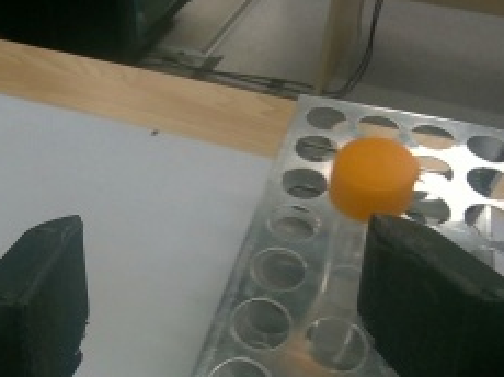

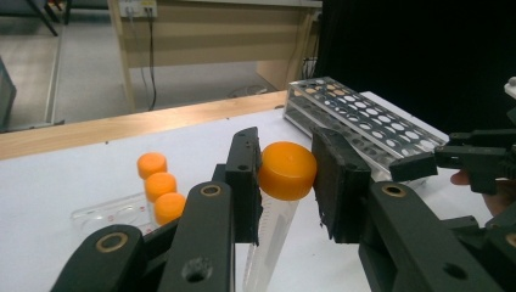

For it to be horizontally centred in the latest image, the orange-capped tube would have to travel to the right.
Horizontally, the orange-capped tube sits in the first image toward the right.
